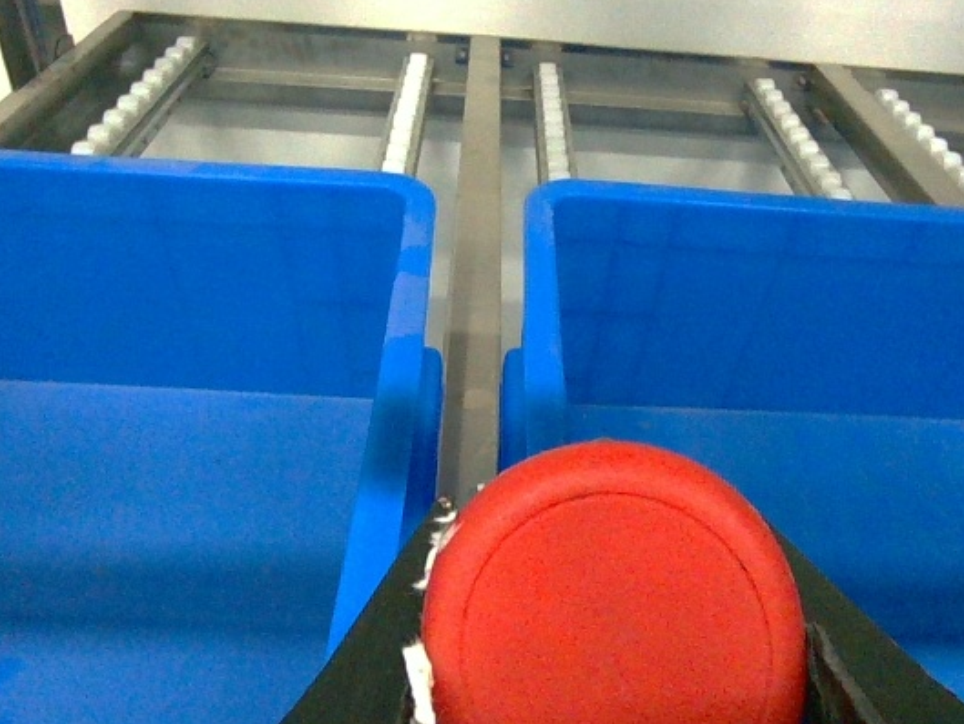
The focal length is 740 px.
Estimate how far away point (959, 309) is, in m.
0.434
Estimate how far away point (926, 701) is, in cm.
6.4
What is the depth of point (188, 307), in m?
0.415
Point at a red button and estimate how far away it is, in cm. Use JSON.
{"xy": [613, 613], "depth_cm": 6.8}
